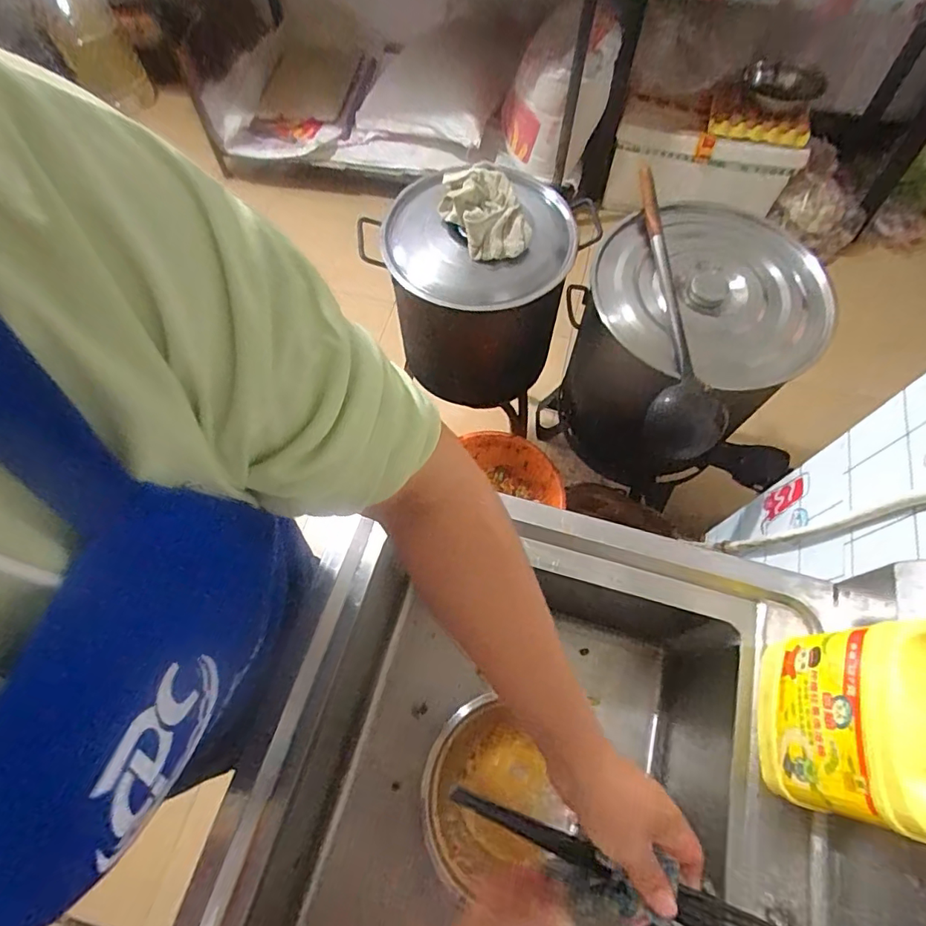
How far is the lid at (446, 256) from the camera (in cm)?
86.4
